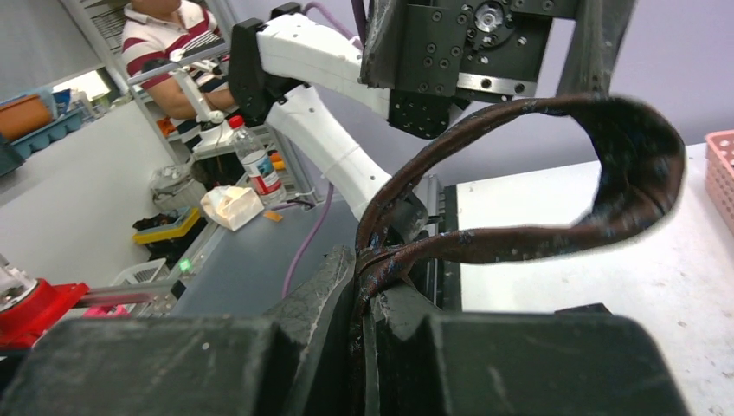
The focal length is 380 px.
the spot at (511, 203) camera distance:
67.1 cm.
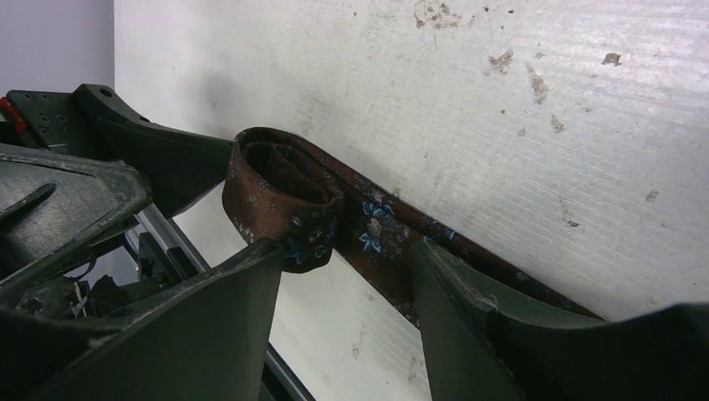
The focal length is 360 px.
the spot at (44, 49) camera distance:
44.4 cm.
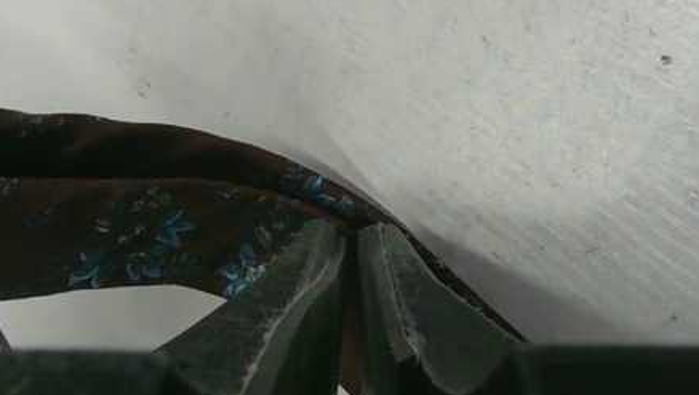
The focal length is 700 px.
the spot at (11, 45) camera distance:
27.3 cm.
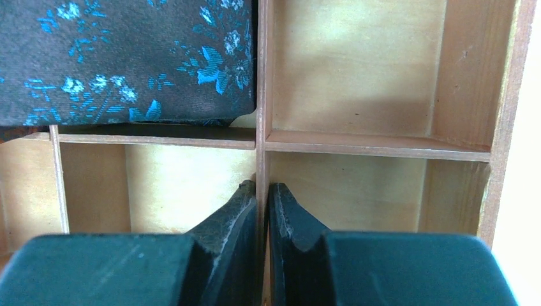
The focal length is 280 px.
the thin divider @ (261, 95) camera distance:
10.9 cm.
